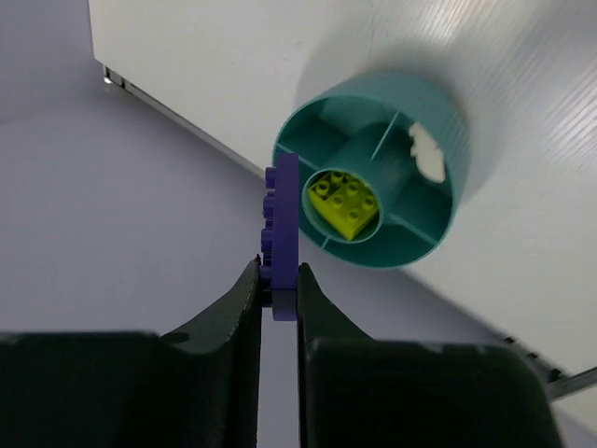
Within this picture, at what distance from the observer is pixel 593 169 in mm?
277

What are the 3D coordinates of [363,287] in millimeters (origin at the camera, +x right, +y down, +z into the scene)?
(79, 73, 439)

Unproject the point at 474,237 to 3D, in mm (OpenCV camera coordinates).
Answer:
(175, 11, 359)

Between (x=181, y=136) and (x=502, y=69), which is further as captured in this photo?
(x=181, y=136)

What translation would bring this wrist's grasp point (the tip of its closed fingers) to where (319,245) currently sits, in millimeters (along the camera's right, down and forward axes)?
(26, 0, 186)

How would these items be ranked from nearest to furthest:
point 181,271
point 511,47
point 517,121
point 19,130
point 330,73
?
point 511,47
point 517,121
point 330,73
point 181,271
point 19,130

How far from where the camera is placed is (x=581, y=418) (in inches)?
15.87

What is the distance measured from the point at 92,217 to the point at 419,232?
13.17 inches

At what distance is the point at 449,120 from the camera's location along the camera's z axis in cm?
25.8

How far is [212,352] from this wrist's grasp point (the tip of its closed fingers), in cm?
9.0

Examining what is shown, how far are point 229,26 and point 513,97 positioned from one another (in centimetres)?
27.1

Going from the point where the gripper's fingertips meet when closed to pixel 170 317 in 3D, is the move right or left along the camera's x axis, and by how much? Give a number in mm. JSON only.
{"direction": "left", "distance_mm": 116}

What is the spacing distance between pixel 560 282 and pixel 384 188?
0.720 ft

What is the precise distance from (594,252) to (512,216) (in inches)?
2.77

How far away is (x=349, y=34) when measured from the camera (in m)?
0.31

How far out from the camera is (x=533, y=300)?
36.3 centimetres

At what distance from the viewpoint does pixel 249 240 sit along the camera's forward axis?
0.43 meters

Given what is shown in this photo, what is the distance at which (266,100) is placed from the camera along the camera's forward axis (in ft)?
1.29

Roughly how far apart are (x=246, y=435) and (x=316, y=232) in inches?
10.15

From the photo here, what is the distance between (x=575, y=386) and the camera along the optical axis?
0.39 meters

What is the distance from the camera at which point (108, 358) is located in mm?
33

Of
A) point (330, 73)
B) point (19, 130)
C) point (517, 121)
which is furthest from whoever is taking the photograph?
point (19, 130)

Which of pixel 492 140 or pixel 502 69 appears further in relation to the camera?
pixel 492 140

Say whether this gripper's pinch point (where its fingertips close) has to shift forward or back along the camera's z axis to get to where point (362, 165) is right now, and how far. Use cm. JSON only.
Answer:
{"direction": "forward", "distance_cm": 10.4}

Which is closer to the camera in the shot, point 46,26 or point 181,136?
point 46,26

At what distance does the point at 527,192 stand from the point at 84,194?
1.470 ft

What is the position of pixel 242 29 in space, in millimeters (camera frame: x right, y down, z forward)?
(-54, -196, 360)
